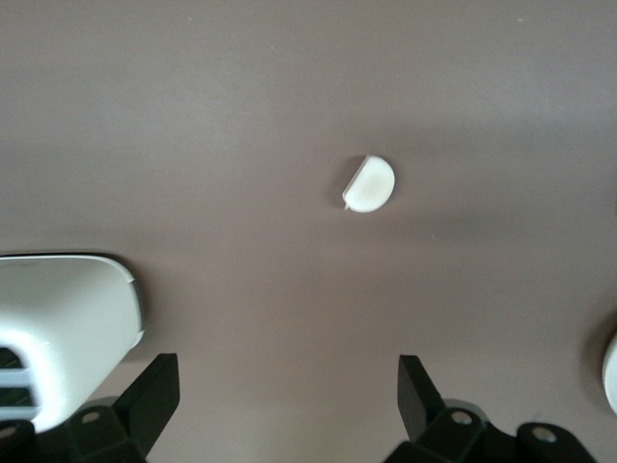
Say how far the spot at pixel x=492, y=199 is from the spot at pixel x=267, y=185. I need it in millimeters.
267 millimeters
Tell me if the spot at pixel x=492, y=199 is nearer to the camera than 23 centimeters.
No
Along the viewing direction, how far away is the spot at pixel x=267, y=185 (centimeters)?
44.0 centimeters
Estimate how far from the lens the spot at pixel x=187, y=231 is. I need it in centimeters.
45.7 centimeters
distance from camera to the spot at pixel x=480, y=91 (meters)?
0.408 meters
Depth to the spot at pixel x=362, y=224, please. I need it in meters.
0.453 meters
